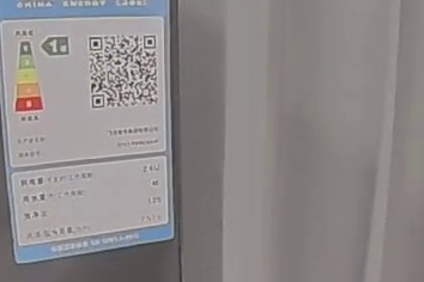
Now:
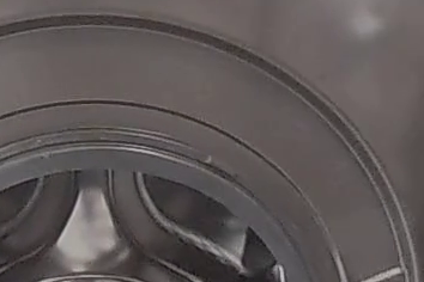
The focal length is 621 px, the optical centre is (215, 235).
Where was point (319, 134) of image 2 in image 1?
out of view
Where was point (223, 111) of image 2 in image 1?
out of view
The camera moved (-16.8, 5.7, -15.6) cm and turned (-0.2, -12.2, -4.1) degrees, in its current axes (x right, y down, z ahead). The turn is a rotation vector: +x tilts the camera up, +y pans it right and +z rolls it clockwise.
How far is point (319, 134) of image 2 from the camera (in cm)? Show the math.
Match in image 1: out of view, so can't triangulate
Estimated depth ≈ 38.4 cm
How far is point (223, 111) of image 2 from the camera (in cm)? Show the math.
Match in image 1: out of view, so can't triangulate
Estimated depth ≈ 37.0 cm
